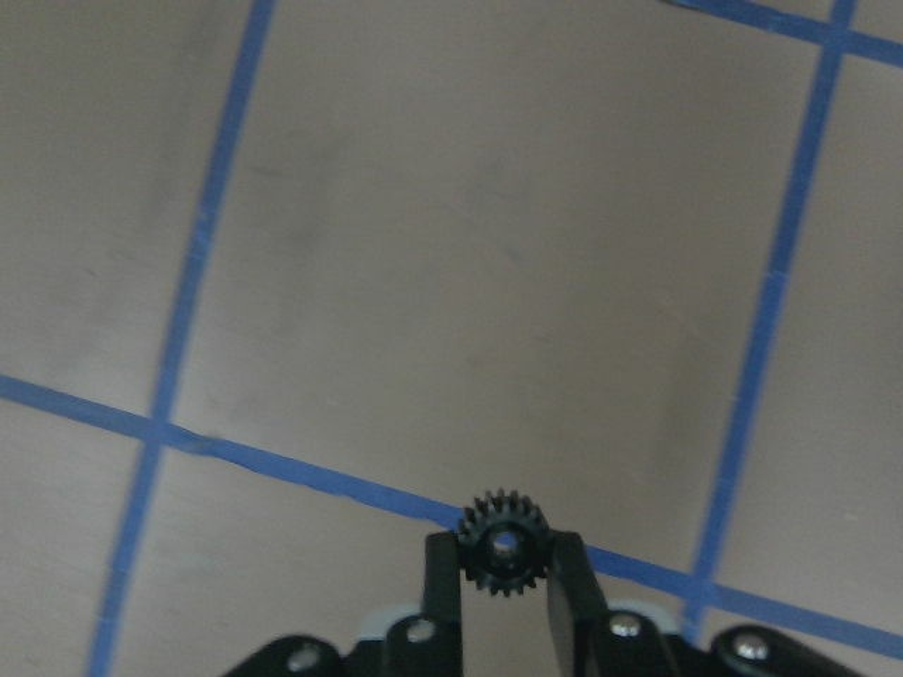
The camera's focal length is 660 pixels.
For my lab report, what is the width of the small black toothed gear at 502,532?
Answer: approx. 2.2 centimetres
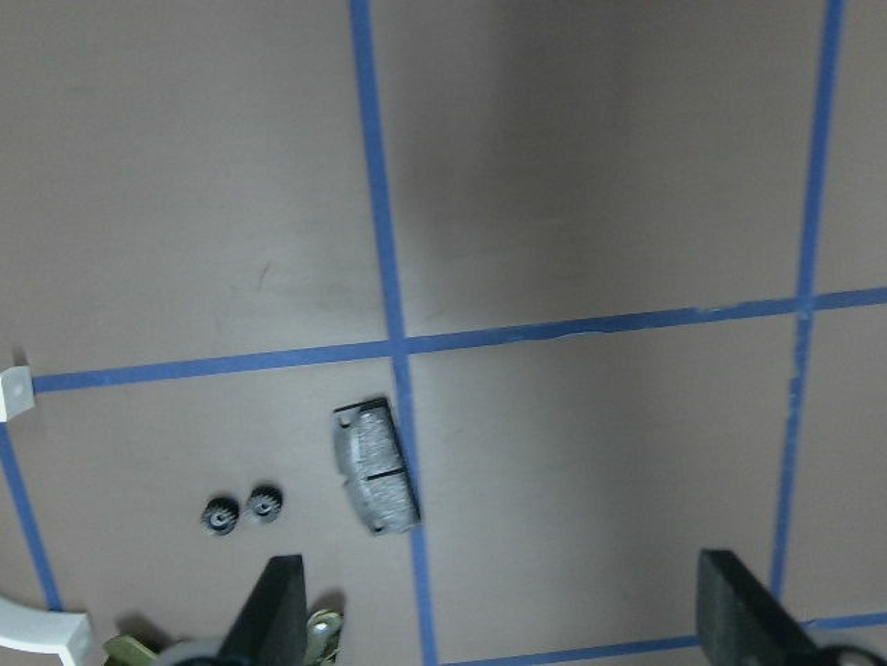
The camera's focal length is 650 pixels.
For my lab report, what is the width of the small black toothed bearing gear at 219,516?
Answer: approx. 2.2 centimetres
